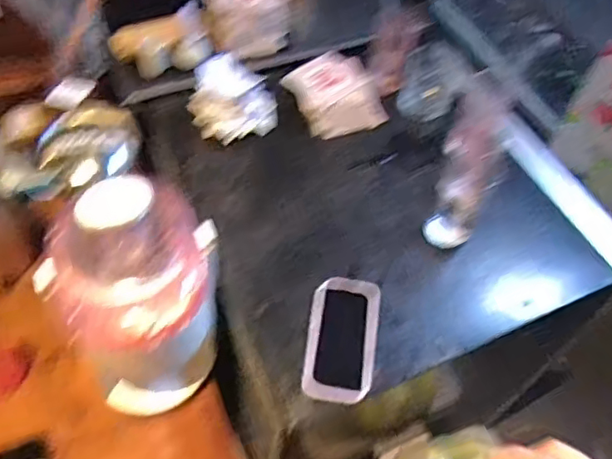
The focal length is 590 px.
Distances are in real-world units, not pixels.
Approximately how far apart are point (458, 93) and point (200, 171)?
1.431 feet

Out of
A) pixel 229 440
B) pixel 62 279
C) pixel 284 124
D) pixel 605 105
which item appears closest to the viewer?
pixel 62 279

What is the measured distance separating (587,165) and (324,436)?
104.8 cm

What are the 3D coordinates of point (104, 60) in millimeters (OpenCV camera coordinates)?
(-323, -271, 940)

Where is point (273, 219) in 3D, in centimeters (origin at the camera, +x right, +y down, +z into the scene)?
(-4.6, -1.5, 84.2)

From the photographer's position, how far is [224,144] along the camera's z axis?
899 mm

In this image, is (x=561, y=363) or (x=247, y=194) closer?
(x=247, y=194)

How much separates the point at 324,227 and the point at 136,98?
15.12 inches

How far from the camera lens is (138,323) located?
2.331 feet

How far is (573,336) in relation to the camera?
1.468m

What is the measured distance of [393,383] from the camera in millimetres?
726

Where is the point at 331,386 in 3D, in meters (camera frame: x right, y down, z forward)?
(0.030, 0.184, 0.688)

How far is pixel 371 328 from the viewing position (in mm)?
740

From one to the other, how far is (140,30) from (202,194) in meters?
0.305

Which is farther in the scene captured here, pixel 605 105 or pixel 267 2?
pixel 605 105

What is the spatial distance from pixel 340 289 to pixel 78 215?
33.0 cm

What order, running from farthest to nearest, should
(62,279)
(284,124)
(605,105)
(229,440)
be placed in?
(605,105) → (284,124) → (229,440) → (62,279)

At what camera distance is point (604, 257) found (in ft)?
2.765

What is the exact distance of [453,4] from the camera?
219.2 centimetres

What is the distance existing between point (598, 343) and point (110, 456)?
3.928 feet

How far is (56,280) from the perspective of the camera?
662 millimetres

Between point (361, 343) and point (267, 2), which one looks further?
point (267, 2)

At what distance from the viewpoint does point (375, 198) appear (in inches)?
34.64
